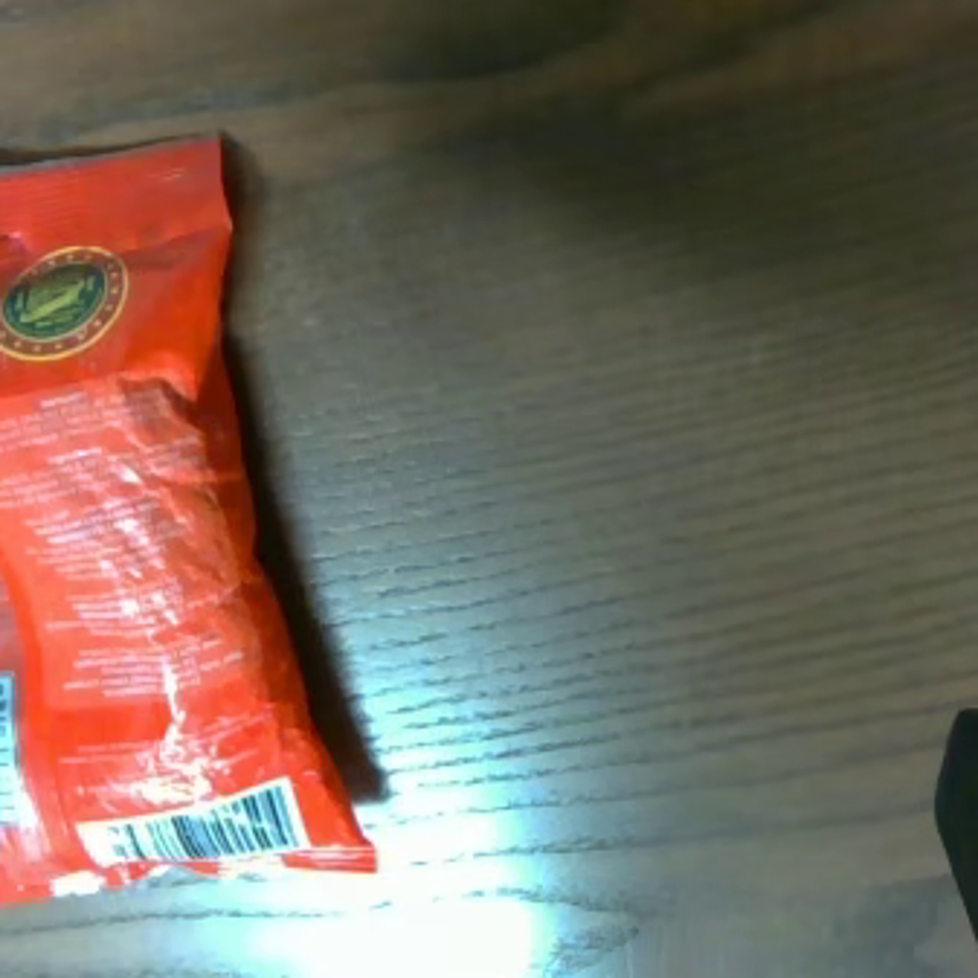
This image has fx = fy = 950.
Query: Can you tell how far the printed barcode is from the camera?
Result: about 192 mm
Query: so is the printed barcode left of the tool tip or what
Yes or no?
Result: yes
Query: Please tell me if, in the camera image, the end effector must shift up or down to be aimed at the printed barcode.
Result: down
